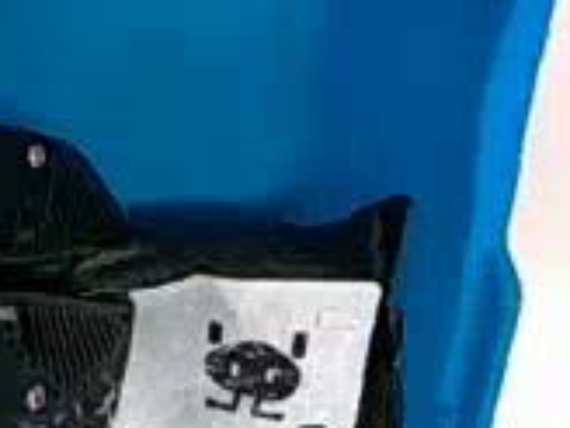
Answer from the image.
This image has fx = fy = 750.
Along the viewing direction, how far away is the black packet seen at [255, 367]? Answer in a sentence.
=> The black packet seen at [255, 367] appears at a camera distance of 16.3 cm.
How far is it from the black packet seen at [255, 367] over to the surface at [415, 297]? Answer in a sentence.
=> distance from the black packet seen at [255, 367] to the surface at [415, 297] is roughly 6.2 cm
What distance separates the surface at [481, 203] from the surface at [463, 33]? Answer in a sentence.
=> Taking depth into account, the surface at [481, 203] and the surface at [463, 33] are 4.1 cm apart.
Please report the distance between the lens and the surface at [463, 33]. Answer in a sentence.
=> The camera is separated from the surface at [463, 33] by 17.6 cm.
